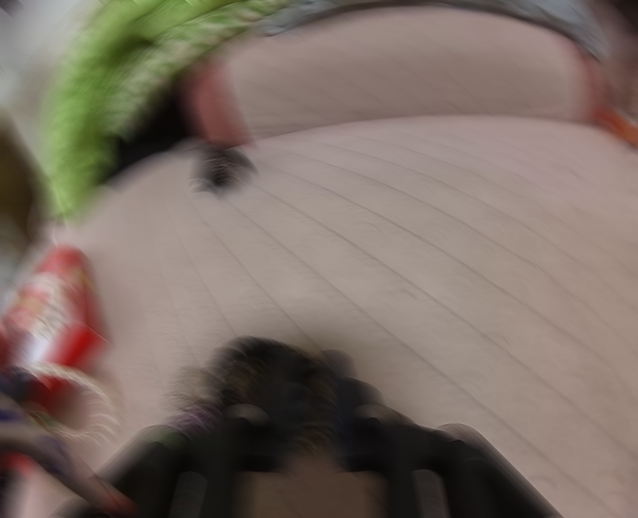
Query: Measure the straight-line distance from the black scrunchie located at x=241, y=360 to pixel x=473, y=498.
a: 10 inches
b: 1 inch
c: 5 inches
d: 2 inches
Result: c
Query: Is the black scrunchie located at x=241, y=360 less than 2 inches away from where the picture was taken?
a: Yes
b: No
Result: b
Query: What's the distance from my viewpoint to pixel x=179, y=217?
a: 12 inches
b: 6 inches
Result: a
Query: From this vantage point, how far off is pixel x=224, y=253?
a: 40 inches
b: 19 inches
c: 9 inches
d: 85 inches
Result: c
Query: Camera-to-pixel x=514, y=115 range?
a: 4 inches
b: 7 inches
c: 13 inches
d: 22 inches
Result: c
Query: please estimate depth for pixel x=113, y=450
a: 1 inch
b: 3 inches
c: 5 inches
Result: c
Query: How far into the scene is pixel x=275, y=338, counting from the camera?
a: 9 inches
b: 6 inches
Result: b
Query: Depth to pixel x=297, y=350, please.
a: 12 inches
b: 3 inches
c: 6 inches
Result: c
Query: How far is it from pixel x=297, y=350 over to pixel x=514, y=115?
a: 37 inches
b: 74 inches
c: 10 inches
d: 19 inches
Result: d
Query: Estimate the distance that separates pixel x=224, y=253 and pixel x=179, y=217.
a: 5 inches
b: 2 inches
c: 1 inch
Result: a
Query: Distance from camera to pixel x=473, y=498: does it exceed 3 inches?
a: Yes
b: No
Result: b
